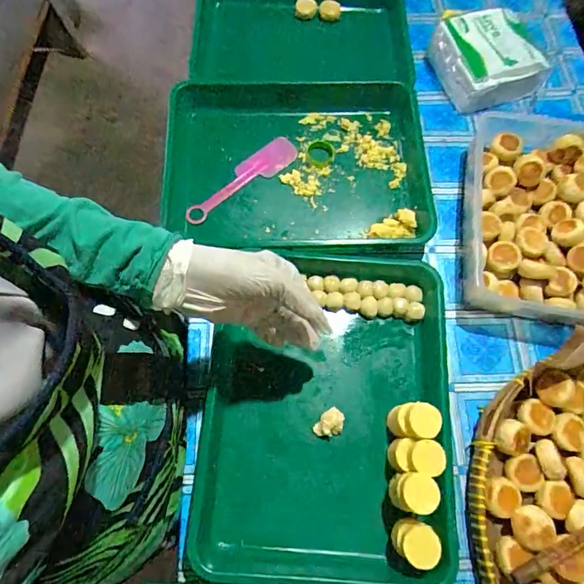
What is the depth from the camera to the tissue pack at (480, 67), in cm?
69.2
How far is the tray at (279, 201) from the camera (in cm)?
61.1
